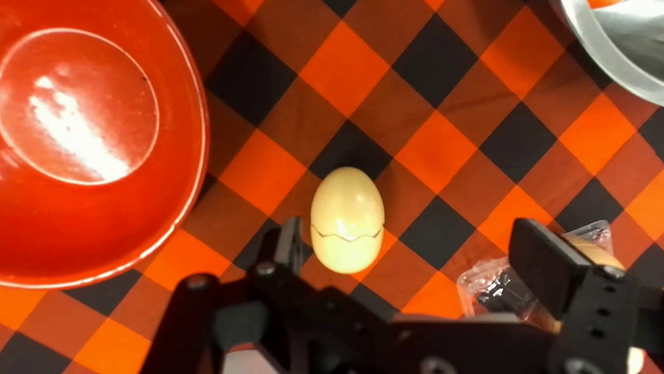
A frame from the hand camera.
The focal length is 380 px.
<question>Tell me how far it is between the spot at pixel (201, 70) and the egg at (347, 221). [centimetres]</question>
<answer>Approx. 11.9 cm.</answer>
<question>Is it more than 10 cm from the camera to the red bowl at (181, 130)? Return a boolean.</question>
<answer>True</answer>
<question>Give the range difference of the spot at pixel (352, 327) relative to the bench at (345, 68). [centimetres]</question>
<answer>Approx. -13.9 cm.</answer>
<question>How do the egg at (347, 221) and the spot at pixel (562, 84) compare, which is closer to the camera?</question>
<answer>The egg at (347, 221).</answer>
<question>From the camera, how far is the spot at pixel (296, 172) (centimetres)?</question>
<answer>Approx. 23.9 cm.</answer>
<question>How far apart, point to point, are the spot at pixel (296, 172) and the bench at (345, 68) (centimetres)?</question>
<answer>Approx. 7.0 cm.</answer>
